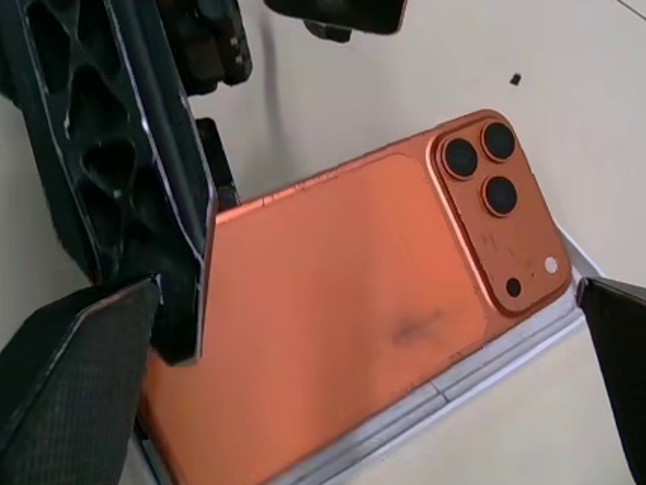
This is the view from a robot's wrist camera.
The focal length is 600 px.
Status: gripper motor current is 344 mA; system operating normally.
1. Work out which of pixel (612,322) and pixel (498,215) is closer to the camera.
pixel (612,322)
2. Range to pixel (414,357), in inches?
7.0 inches
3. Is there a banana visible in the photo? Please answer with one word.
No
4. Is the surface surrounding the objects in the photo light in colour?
Yes, the surrounding surface is light in colour.
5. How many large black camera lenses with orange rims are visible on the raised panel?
There are three large black camera lenses.
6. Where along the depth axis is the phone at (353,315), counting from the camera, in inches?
6.9 inches
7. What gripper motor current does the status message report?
344 mA
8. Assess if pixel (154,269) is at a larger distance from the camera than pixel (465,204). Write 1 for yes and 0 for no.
0
